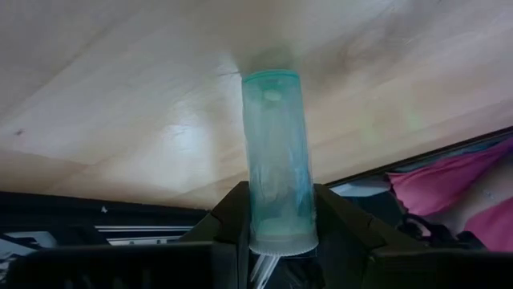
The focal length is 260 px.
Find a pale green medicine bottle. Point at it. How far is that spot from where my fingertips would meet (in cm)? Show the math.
Where the fingertips would meet: pixel (282, 192), depth ≈ 11.0 cm
Pale green medicine bottle: pixel (276, 156), depth ≈ 8.8 cm
Ahead = object depth − fingertip depth = 8.8 − 11.0 = -2.2 cm
Right of the fingertips ≈ -0.4 cm
Down from the fingertips ≈ -1.6 cm
Total distance = √(ahead² + right² + down²) = √((-2.2)² + (-0.4)² + (-1.6)²) = 2.7 cm
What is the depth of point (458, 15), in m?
0.091
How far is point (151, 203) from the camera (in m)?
0.246
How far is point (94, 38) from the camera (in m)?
0.072
